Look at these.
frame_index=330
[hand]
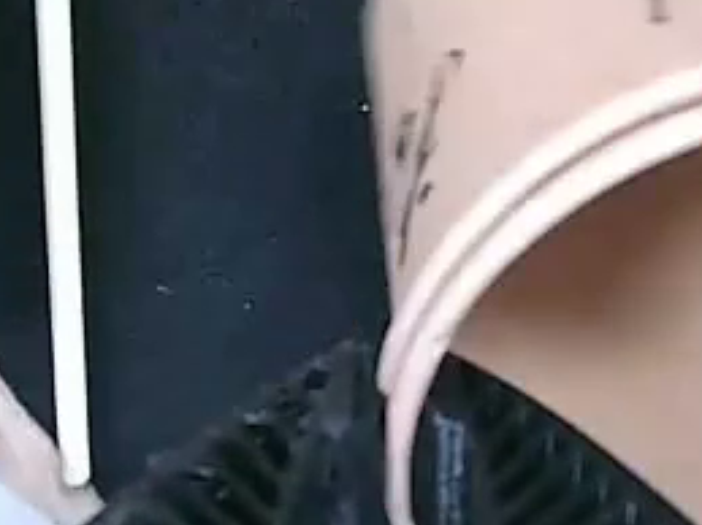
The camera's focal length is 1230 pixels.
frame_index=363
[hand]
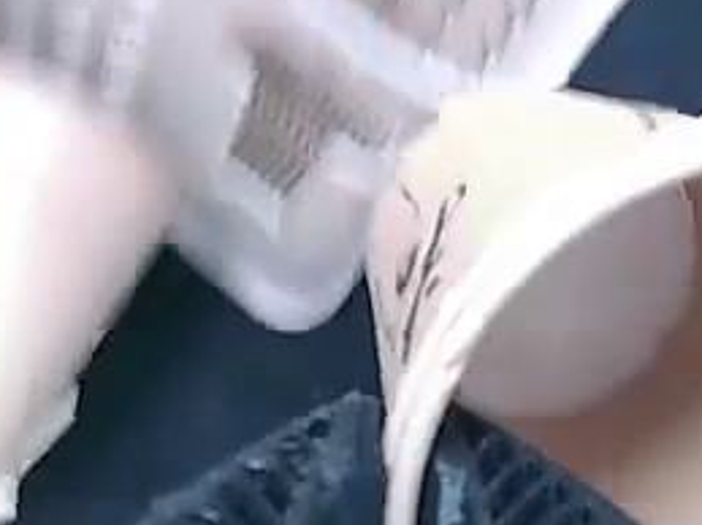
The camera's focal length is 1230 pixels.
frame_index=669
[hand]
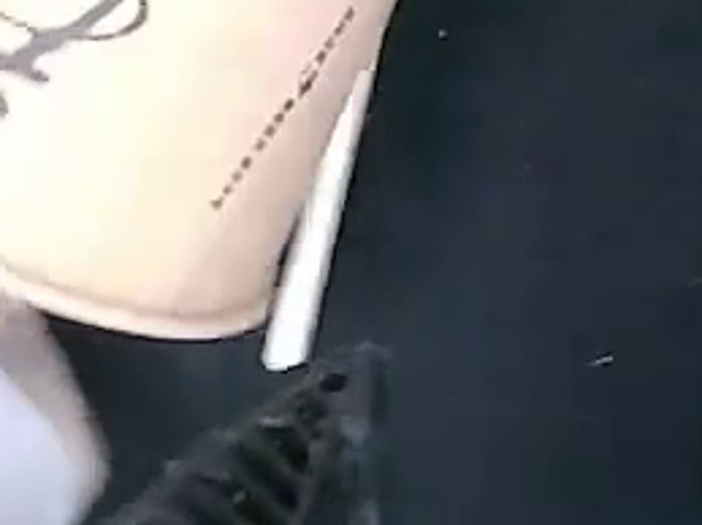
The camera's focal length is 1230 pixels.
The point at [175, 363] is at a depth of 23 cm.
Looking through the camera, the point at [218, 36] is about 16 cm away.
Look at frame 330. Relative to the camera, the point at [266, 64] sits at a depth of 22 cm.
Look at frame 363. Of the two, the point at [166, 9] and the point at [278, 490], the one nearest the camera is the point at [278, 490].
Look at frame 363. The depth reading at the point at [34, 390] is 30 cm.
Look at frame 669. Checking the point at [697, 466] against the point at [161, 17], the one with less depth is the point at [161, 17].
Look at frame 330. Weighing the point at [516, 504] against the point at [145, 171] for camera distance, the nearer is the point at [516, 504].
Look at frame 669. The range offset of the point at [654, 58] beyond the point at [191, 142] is 5 cm.
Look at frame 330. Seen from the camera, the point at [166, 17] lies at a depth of 22 cm.
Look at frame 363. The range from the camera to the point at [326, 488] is 11 cm.
